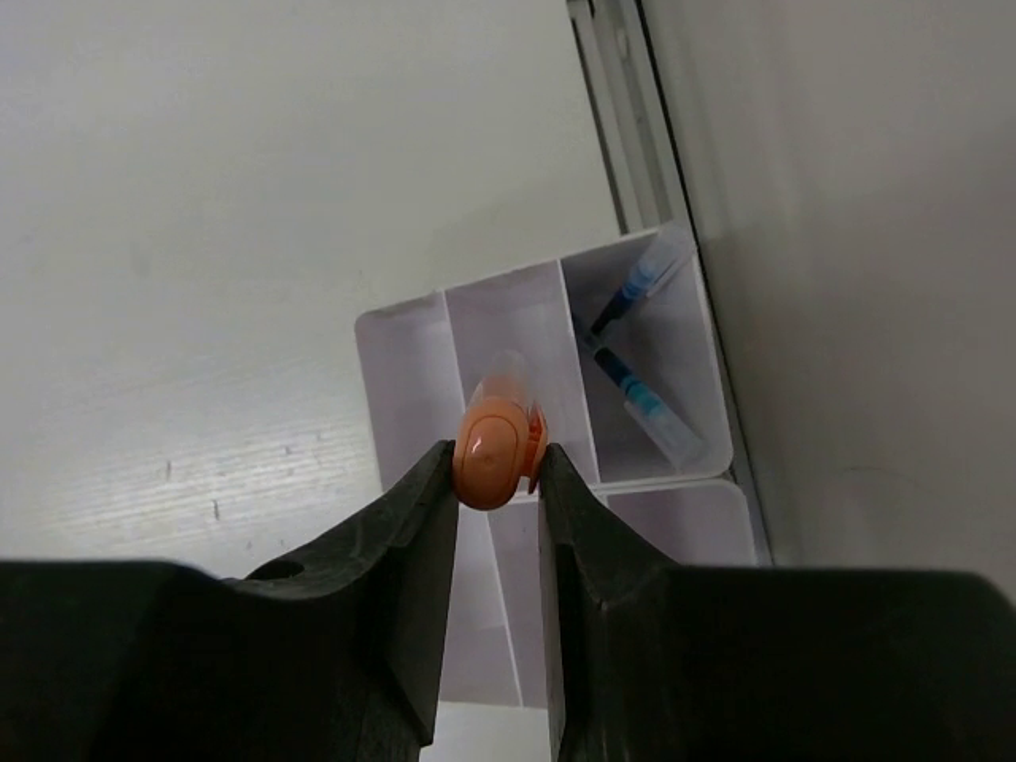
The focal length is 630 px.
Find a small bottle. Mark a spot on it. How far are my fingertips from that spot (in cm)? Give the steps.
Where the fingertips would meet: pixel (497, 456), depth ~ 14.9 cm
Small bottle: pixel (502, 432), depth ~ 12.4 cm
Ahead = object depth - fingertip depth = 12.4 - 14.9 = -2.5 cm
Right of the fingertips ~ 0.2 cm
Down from the fingertips ~ -0.8 cm
Distance = sqrt(ahead**2 + right**2 + down**2) = sqrt((-2.5)**2 + 0.2**2 + (-0.8)**2) = 2.6 cm
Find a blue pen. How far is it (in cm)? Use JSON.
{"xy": [672, 246], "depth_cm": 23.3}
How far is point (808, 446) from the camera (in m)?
0.317
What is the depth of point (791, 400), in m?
0.327
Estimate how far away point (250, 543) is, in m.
0.361
